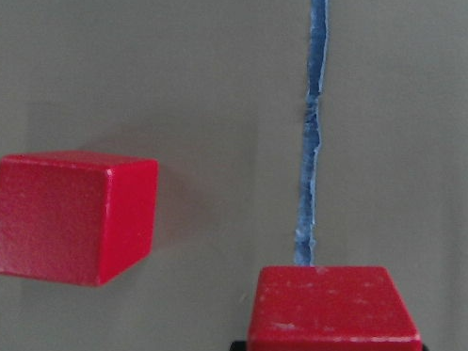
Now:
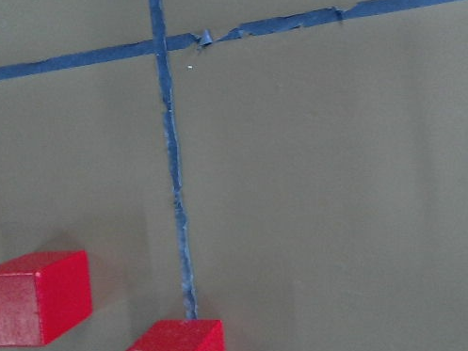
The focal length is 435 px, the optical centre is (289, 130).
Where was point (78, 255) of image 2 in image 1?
[151, 163]
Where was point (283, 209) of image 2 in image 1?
[467, 148]
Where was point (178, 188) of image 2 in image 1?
[316, 95]
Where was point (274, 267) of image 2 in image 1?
[437, 227]
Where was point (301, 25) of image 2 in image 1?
out of view
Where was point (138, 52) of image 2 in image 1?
out of view
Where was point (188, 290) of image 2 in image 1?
[304, 241]
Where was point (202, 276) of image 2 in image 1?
[328, 223]
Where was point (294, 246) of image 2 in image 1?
out of view
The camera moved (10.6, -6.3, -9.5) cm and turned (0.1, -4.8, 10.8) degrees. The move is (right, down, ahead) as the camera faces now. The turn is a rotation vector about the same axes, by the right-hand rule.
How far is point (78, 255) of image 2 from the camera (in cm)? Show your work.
Same point in image 1: (151, 163)
Lens distortion: small
Without the rotation = (151, 163) rotated by (-0.1, 4.8, -10.8) degrees = (198, 184)
Parallax in x = 198 − 78 = 120 px
Pixels from centre = 198 − 289 = -91 px
Depth = (focal length × move right − pixels from centre × move ahead) ÷ parallax = (435 × 10.6 − (-91) × (-9.5)) ÷ 120 = (4611 − 864.5) ÷ 120 = 3746.5 ÷ 120 = 31.2 cm
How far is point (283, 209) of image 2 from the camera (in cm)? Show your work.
Same point in image 1: (467, 148)
Lens distortion: small
Without the rotation = (467, 148) rotated by (-0.1, 4.8, -10.8) degrees = (511, 111)
Parallax in x = 511 − 283 = 228 px
Pixels from centre = 511 − 289 = 222 px
Depth = (focal length × move right − pixels from centre × move ahead) ÷ parallax = (435 × 10.6 − 222 × (-9.5)) ÷ 228 = (4611 − (-2109)) ÷ 228 = 6720 ÷ 228 = 29.5 cm
